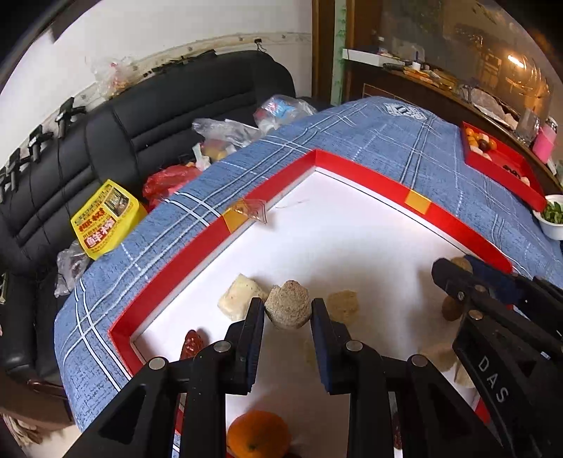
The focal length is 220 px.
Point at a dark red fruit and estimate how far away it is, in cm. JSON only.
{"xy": [192, 344], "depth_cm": 11.7}
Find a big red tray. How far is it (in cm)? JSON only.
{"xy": [211, 243], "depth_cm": 15.9}
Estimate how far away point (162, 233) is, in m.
0.174
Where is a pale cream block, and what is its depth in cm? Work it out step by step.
Pixel: (239, 296)
Edge pixels: (226, 316), (256, 282)
Span in pixels = √((256 − 226)² + (316 − 282)²) = 45 px
Physical span ≈ 2.7 cm
Distance = focal length × physical span / span in pixels = 220 × 2.7 / 45 = 13.2 cm
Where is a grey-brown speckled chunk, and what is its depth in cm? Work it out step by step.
Pixel: (288, 305)
Edge pixels: (279, 285), (299, 327)
Span in pixels = √((299 − 279)² + (327 − 285)²) = 47 px
Physical span ≈ 2.5 cm
Distance = focal length × physical span / span in pixels = 220 × 2.5 / 47 = 11.7 cm
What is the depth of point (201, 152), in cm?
68.8
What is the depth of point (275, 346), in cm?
12.8
